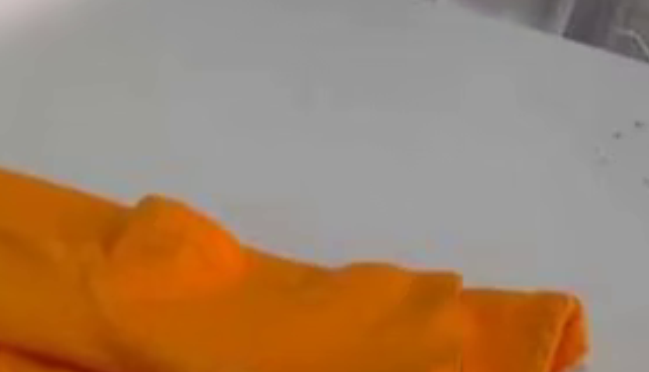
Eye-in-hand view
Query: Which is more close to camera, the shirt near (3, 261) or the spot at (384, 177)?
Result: the shirt near (3, 261)
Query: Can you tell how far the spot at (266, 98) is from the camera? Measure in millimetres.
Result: 480 millimetres
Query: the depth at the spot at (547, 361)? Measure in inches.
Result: 12.3 inches
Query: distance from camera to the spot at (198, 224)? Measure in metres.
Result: 0.340 metres
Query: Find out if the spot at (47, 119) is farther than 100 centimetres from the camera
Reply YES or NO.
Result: NO
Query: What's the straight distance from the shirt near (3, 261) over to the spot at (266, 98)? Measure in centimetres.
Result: 21.0 centimetres
